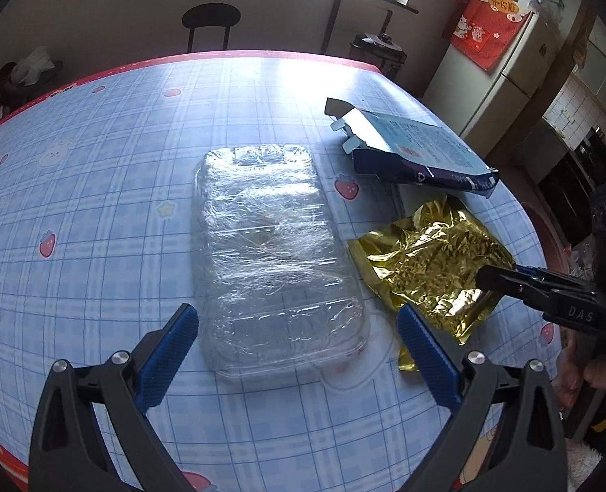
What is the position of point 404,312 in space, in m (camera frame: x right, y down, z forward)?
(0.046, 0.030, 0.104)

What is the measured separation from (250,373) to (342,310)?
2.79 inches

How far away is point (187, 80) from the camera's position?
283 millimetres

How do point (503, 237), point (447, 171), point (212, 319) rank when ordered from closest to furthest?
point (212, 319) < point (447, 171) < point (503, 237)

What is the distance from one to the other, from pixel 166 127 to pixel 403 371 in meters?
0.329

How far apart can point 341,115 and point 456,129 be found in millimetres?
1473

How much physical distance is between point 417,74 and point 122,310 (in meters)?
1.969

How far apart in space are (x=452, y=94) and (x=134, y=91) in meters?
1.660

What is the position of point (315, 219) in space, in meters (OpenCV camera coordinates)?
(0.009, -0.018, 0.170)

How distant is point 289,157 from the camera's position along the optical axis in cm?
18.6

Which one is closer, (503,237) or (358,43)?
(503,237)

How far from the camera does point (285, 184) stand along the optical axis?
0.174 m

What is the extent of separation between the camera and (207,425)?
0.385ft

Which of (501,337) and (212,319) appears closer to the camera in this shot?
(212,319)

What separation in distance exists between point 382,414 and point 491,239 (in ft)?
0.528

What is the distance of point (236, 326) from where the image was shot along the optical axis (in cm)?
13.7

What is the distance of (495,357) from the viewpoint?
17.0 centimetres

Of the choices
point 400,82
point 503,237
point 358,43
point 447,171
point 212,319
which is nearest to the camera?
point 212,319

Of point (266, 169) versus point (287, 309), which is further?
point (266, 169)

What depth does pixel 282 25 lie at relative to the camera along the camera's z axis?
872 mm

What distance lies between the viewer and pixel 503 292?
139mm

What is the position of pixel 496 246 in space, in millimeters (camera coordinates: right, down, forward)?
(162, 2, 162)

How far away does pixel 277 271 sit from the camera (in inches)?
5.86
